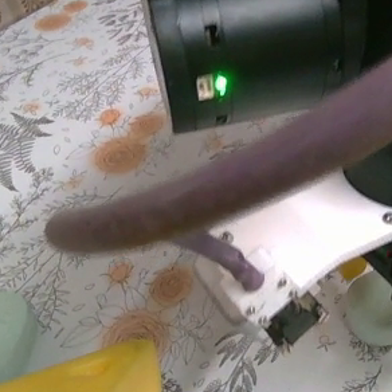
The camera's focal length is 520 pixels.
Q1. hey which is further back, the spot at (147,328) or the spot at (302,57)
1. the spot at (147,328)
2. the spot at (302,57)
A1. 1

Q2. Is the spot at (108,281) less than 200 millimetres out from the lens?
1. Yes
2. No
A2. 2

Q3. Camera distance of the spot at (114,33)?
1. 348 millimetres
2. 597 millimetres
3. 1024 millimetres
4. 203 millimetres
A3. 2

